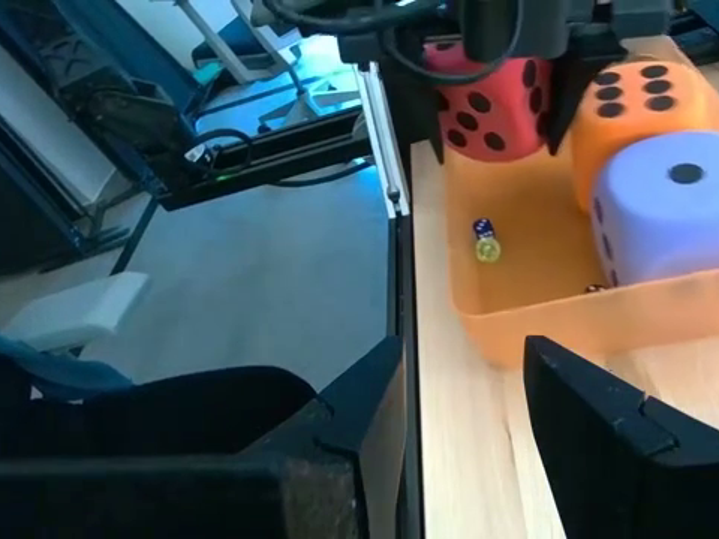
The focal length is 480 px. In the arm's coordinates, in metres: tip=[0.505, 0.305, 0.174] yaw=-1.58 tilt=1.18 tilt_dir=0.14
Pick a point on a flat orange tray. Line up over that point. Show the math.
Flat orange tray: at (658, 324)
Spot straight below the gripper: below the image
Offset right in the image ≈ 0.067 m
Offset up in the image ≈ 0.097 m
Image right, in the arm's axes = (cos(yaw), sin(yaw)) = (cos(-1.58), sin(-1.58)) = (-0.009, -1.000)
Image up, in the arm's axes = (-sin(yaw), cos(yaw)) = (1.000, -0.009)
Move = offset right × image right + offset up × image up = 0.067 × (-0.009, -1.000) + 0.097 × (1.000, -0.009) = (0.096, -0.068) m
Target = tip + move = (0.505, 0.305) + (0.096, -0.068) = (0.601, 0.237) m
Distance to move = √(0.096² + (-0.068)²) = 0.118 m
Lined up already (within 0.02 m)? 0.118 ≥ 0.02, so no
